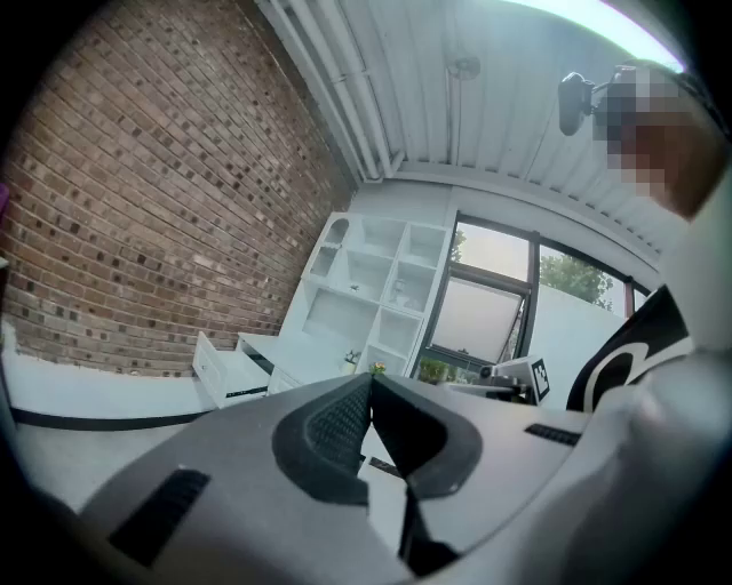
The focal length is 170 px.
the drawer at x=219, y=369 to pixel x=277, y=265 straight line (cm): 87
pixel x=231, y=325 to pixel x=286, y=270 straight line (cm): 60
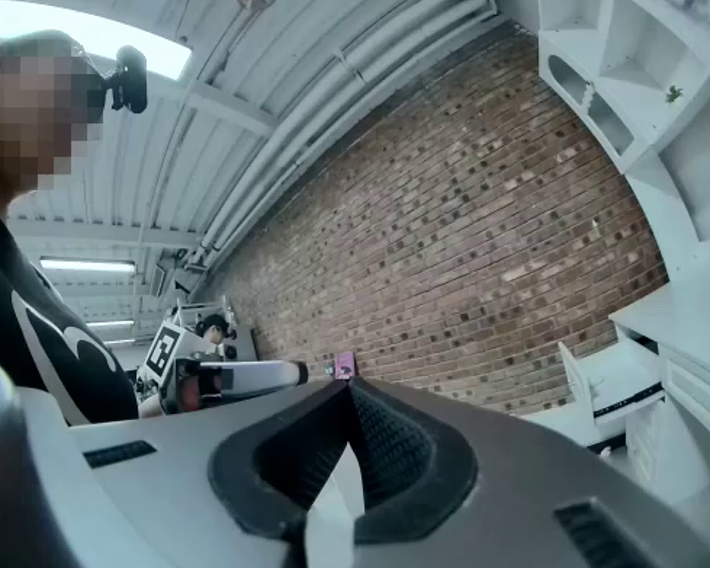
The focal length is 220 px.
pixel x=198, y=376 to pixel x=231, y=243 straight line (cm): 294
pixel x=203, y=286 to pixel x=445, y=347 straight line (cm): 386
